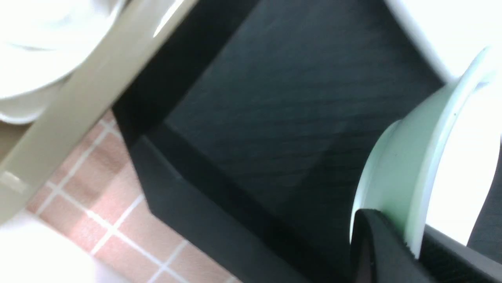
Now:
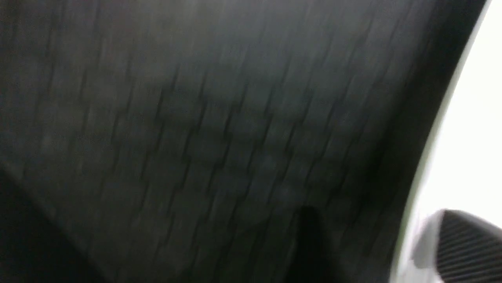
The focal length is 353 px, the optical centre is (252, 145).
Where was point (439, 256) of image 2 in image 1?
on the gripper
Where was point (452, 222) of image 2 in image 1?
on the gripper
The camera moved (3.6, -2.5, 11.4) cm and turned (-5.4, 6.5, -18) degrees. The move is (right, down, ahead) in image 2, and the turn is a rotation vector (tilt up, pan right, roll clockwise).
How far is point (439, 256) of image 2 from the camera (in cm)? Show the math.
Same point in image 1: it moves with the camera, so can't triangulate
Estimated depth ≈ 10.7 cm
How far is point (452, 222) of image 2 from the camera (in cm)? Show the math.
Same point in image 1: it moves with the camera, so can't triangulate
Estimated depth ≈ 10.4 cm
